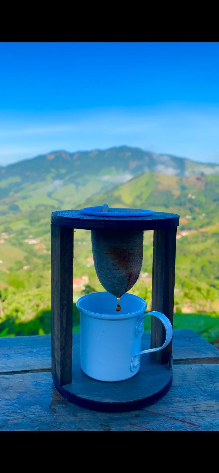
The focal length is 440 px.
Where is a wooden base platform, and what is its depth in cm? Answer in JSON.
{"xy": [118, 390], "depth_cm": 47.3}
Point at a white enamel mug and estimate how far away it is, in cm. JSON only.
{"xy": [114, 335], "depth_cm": 47.3}
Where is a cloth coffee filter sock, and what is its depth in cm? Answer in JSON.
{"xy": [117, 259], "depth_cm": 45.7}
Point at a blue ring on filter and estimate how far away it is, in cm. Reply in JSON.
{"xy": [120, 214], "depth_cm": 43.1}
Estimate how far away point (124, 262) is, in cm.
45.9
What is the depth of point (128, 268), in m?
0.464
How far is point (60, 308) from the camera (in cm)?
46.1
